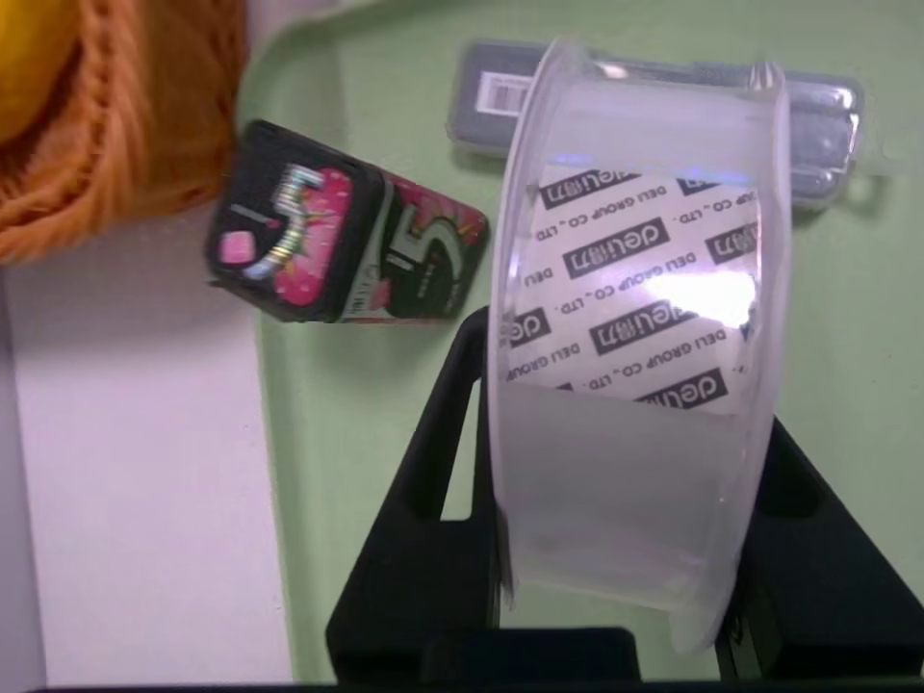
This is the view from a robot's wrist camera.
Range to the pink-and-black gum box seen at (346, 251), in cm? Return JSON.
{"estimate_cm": 15.0}

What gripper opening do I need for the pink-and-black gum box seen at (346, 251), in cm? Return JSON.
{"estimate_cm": 4.2}

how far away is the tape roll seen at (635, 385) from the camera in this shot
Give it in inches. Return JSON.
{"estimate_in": 3.0}

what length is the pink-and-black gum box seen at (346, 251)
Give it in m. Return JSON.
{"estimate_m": 0.081}

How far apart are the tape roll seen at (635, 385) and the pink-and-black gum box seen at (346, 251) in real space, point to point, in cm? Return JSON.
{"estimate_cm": 9.8}

